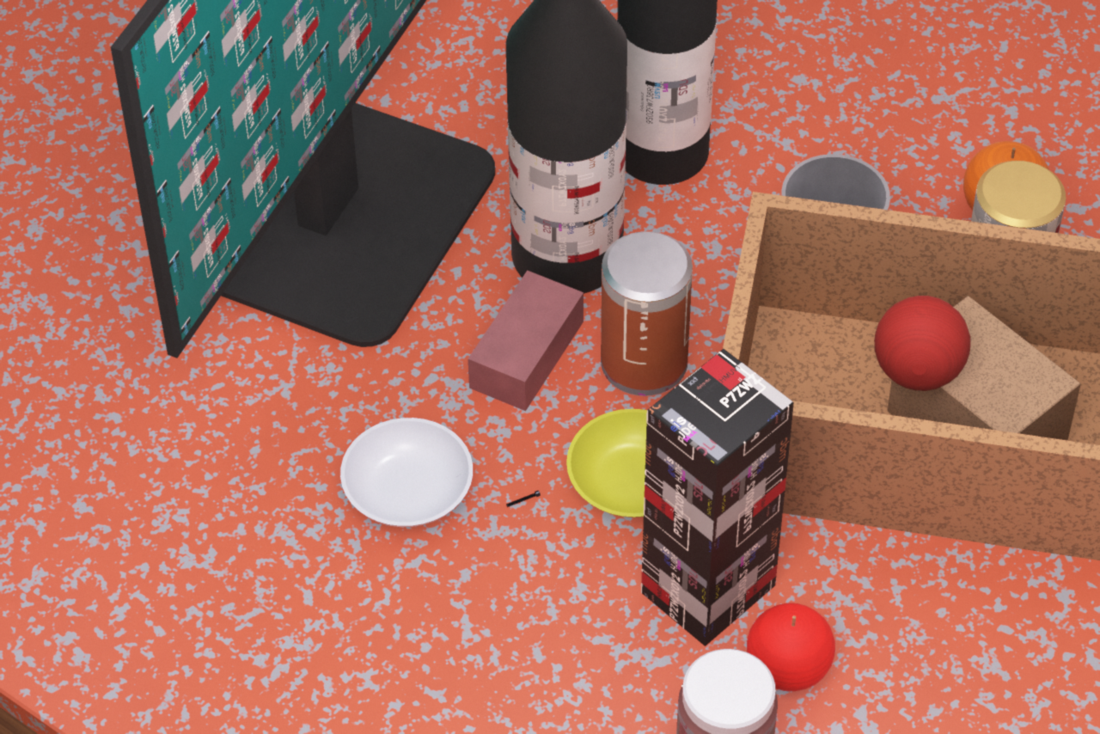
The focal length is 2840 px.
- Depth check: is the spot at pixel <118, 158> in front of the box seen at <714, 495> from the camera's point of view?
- no
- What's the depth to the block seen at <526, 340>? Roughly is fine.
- 2.1 m
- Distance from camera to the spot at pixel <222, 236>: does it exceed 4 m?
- no
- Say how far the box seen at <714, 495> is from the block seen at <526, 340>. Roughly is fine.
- 0.3 m
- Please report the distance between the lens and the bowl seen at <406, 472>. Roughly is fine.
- 2.1 m
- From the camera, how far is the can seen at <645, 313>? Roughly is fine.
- 2.1 m
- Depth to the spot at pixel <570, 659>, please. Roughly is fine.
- 2.0 m
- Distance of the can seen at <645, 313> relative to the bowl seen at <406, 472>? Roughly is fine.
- 0.2 m
